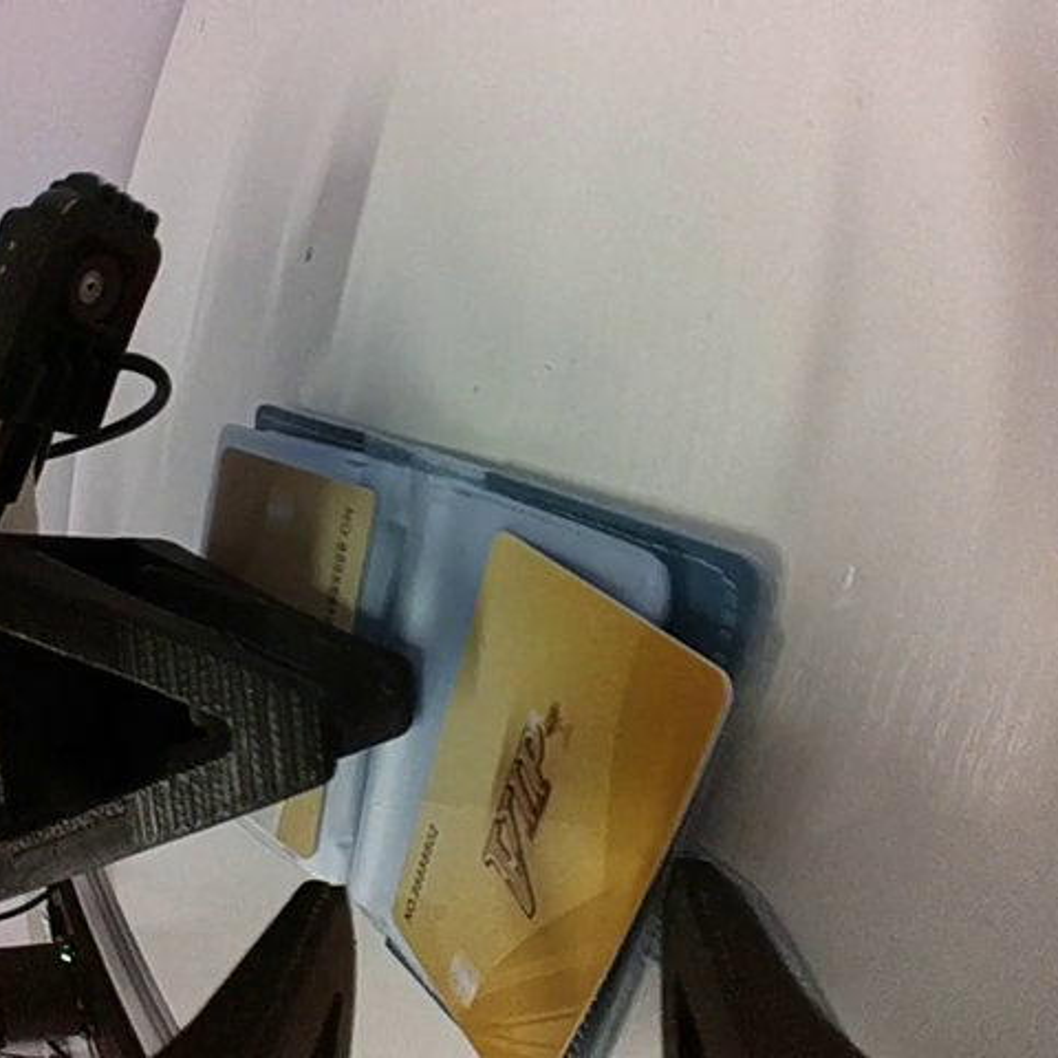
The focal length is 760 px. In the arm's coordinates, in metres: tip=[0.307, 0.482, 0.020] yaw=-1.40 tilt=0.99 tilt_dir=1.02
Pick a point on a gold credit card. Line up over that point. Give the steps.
Gold credit card: at (585, 717)
Going straight down, the gripper lands at: (572, 888)
Error right in the image ≈ 0.003 m
Error up in the image ≈ 0.027 m
Image right, in the arm's axes = (cos(yaw), sin(yaw)) = (cos(-1.40), sin(-1.40)) = (0.170, -0.985)
Image up, in the arm's axes = (-sin(yaw), cos(yaw)) = (0.985, 0.170)
Move = error right × image right + error up × image up = 0.003 × (0.170, -0.985) + 0.027 × (0.985, 0.170) = (0.027, 0.002) m
New position = tip + move = (0.307, 0.482) + (0.027, 0.002) = (0.334, 0.484) m
Distance to move = √(0.027² + 0.002²) = 0.027 m
Lined up before the move (within 0.02 m)? 0.027 ≥ 0.02, so no
